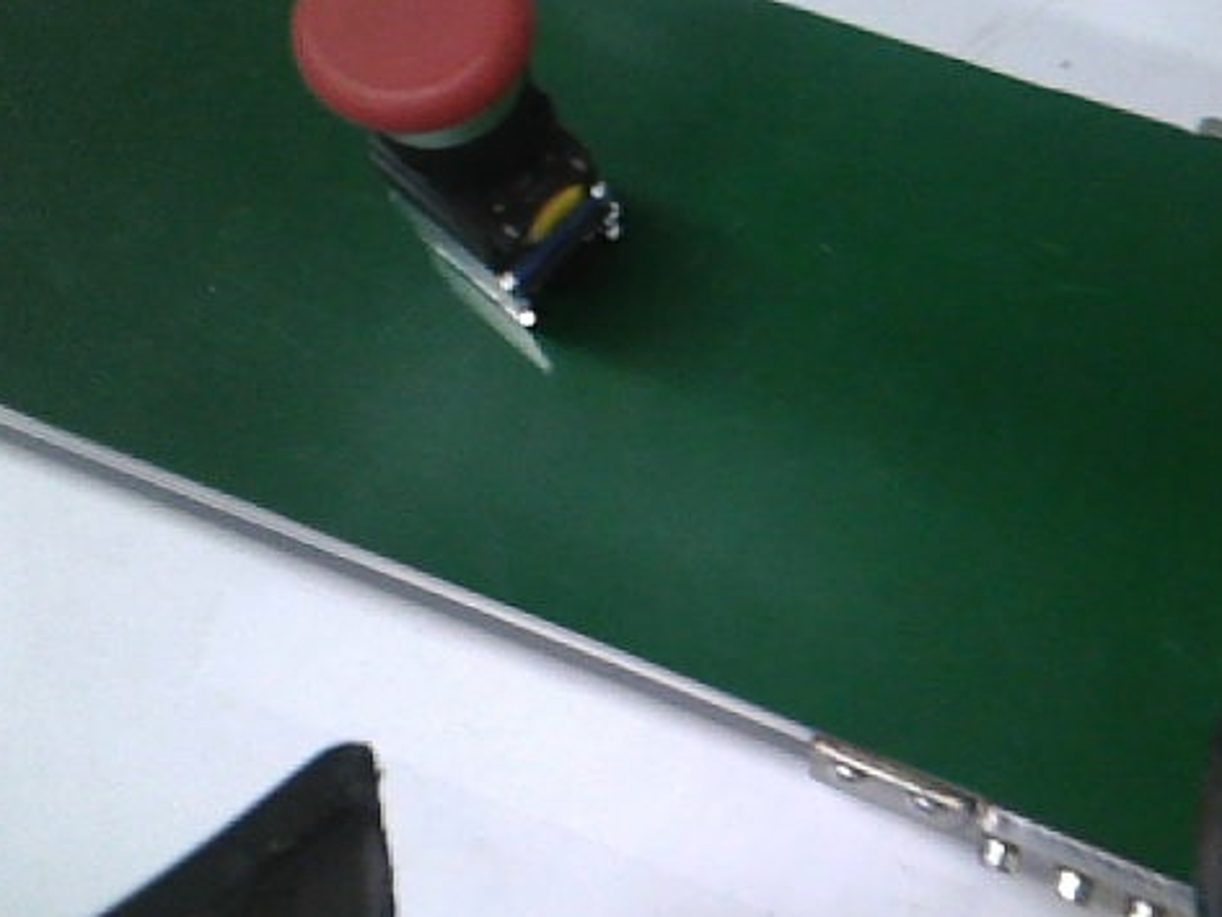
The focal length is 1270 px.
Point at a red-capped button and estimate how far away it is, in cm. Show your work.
Pixel: (412, 9)
Edge pixels: (293, 27), (532, 27)
Size in the image = 532 - 293 = 239 px
Physical size ≈ 3.4 cm
Distance = focal length × physical size / size in the image = 1270 × 3.4 / 239 = 18.1 cm
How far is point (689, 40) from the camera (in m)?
0.284
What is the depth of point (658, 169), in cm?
27.5
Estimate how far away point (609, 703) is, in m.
0.312
